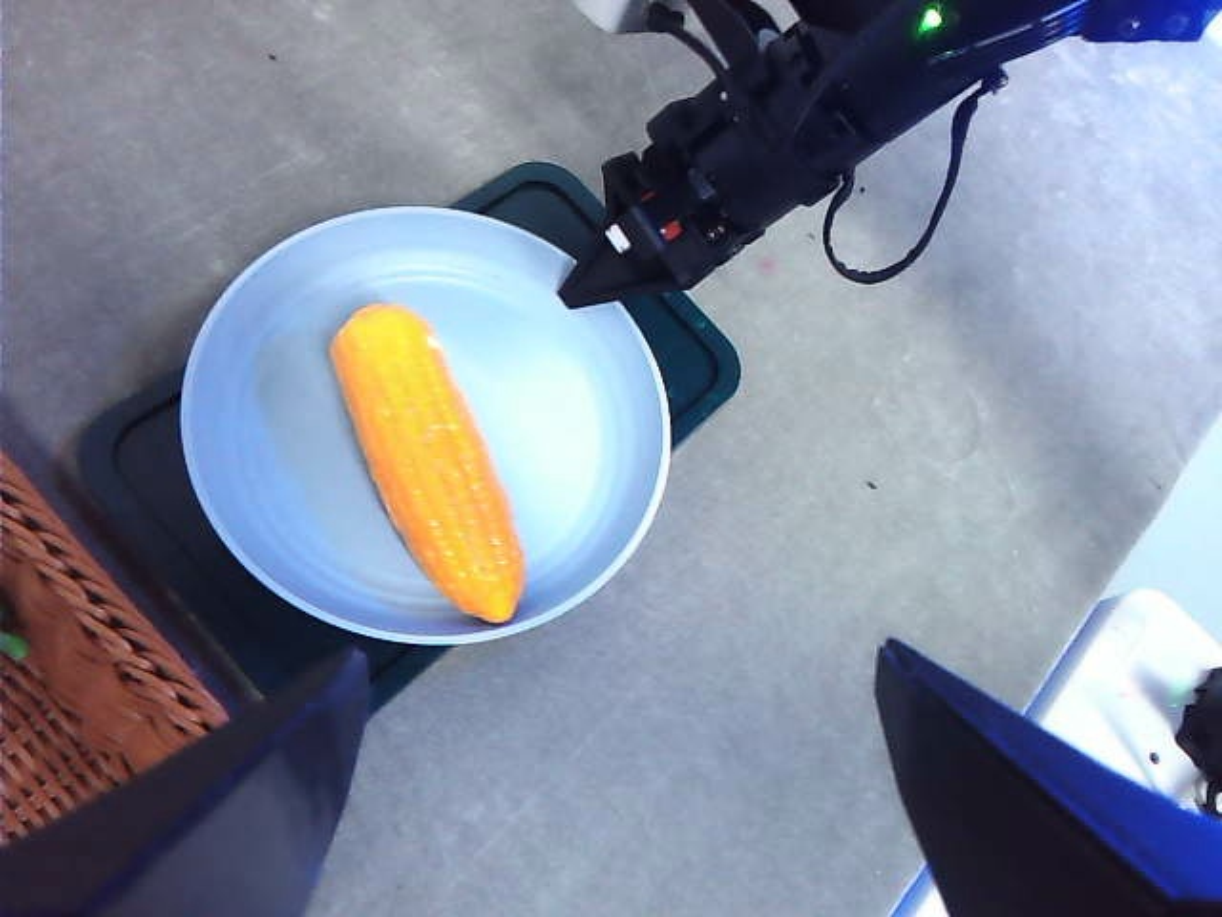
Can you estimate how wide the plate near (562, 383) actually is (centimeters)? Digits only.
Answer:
20.1
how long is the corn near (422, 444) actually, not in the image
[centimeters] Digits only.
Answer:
14.9
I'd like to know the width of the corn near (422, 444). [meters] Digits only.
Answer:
0.046
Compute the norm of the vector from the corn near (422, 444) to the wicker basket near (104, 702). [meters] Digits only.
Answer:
0.143
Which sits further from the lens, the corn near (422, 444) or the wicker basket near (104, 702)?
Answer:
corn
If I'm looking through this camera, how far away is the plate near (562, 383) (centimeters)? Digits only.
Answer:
41.8
